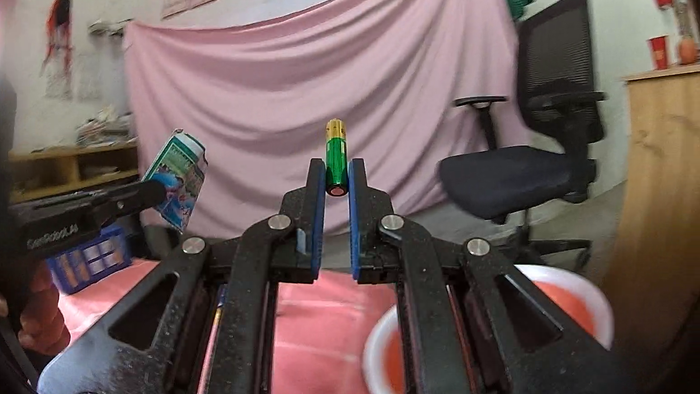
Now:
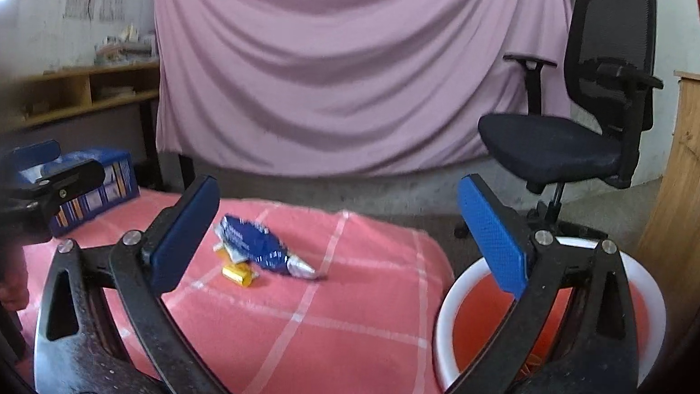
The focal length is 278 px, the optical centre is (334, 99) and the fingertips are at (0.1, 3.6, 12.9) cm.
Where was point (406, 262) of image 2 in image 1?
[347, 301]
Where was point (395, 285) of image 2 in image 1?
[334, 318]
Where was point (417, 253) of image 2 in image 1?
[358, 294]
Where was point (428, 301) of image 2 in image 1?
[363, 329]
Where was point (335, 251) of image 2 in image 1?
[290, 295]
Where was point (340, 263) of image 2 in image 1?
[293, 304]
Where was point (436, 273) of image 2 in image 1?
[377, 309]
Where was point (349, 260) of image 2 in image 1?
[300, 301]
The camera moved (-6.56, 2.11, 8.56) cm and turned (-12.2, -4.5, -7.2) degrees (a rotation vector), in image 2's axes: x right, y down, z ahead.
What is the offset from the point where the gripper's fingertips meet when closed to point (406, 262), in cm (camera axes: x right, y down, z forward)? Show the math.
In image 1: (347, 301)
Lens distortion: too large to triangulate
Depth by eye ≈ 26.2 cm
Right of the camera ≈ 8.0 cm
Down from the camera ≈ 18.0 cm
From the fingertips = (right, down, depth) - fingertips = (8.0, 18.0, 26.2) - (0.1, 3.6, 12.9) = (7.9, 14.4, 13.3) cm
Between the fingers? no
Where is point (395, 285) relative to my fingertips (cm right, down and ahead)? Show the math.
In image 1: (334, 318)
Lens distortion: too large to triangulate
Depth by eye ≈ 22.3 cm
Right of the camera ≈ 5.9 cm
Down from the camera ≈ 18.2 cm
From the fingertips = (right, down, depth) - fingertips = (5.9, 18.2, 22.3) - (0.1, 3.6, 12.9) = (5.8, 14.6, 9.4) cm
Between the fingers? no
